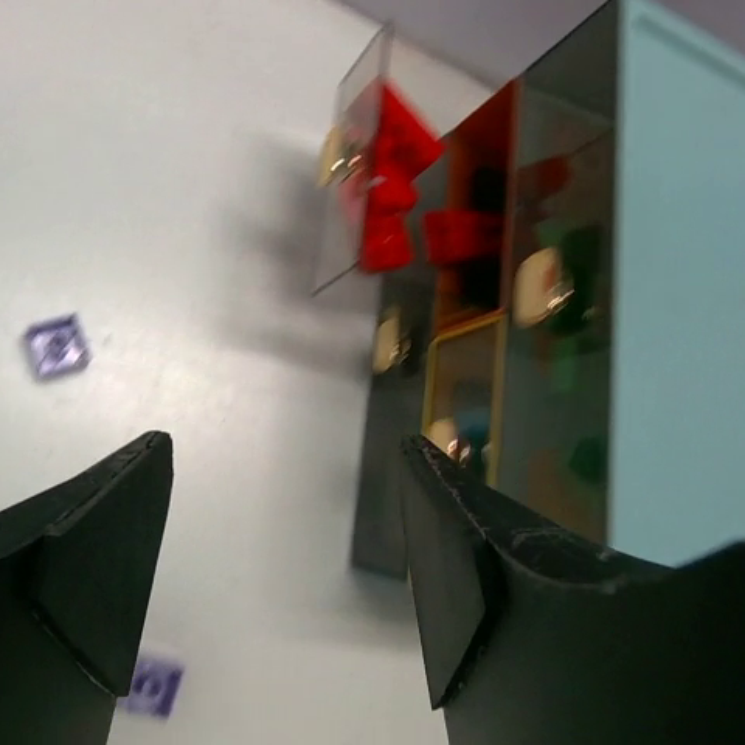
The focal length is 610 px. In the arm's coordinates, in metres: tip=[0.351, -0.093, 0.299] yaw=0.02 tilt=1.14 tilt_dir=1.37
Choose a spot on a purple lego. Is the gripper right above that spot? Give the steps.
Purple lego: pixel (56, 342)
Spot straight below the gripper: (111, 480)
Error right in the picture ≈ -0.041 m
Error up in the picture ≈ 0.089 m
Picture right, in the arm's axes = (cos(yaw), sin(yaw)) = (cos(0.02), sin(0.02)) = (1.000, 0.020)
Picture up, in the arm's axes = (-sin(yaw), cos(yaw)) = (-0.020, 1.000)
Move = error right · picture right + error up · picture up = -0.041 · (1.000, 0.020) + 0.089 · (-0.020, 1.000) = (-0.043, 0.088) m
Goal = tip + move = (0.351, -0.093) + (-0.043, 0.088) = (0.308, -0.005) m
Distance to move = √((-0.043)² + 0.088²) = 0.098 m
Lined up (within 0.02 m)? 0.098 ≥ 0.02, so no
